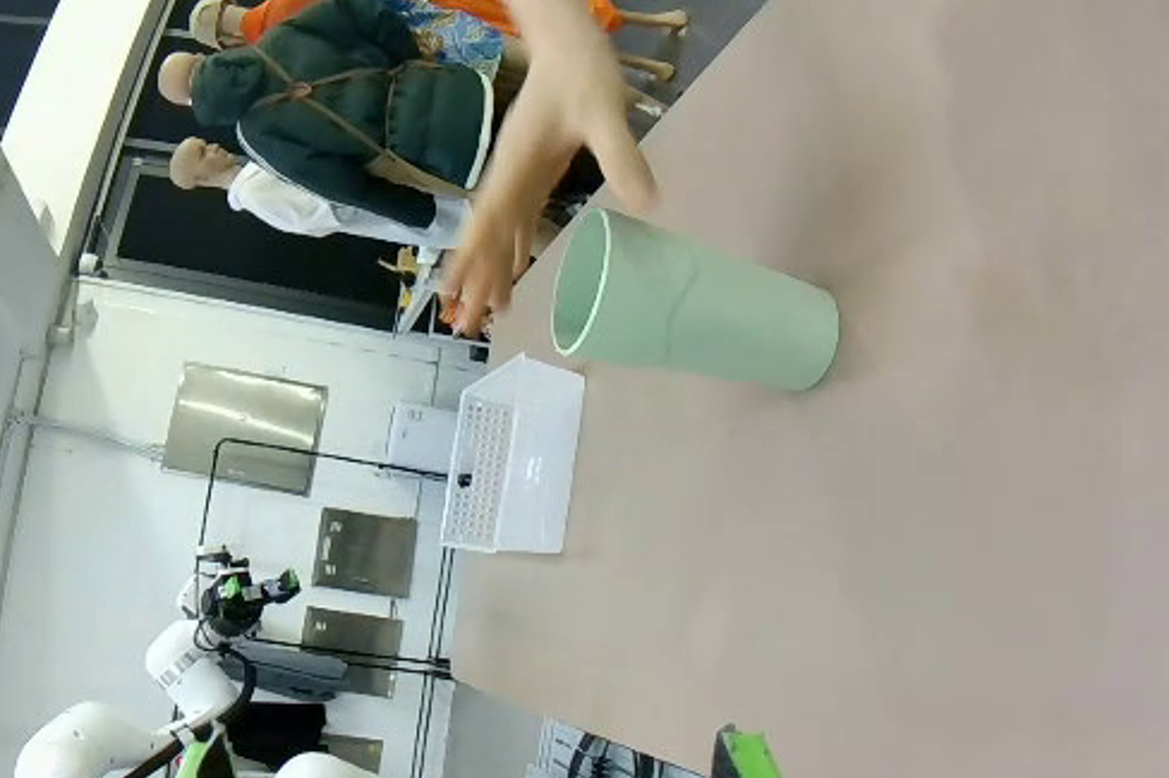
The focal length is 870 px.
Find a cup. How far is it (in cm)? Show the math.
Pixel: (688, 314)
Edge pixels: (687, 372), (705, 246)
Apparent size = √((705 - 687)² + (372 - 246)²) = 127 px
Actual size ≈ 7.2 cm
Distance = focal length × actual size / apparent size = 870 × 7.2 / 127 = 49.3 cm
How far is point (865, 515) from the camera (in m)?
0.438
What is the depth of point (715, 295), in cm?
45.4
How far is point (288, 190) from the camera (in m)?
2.404
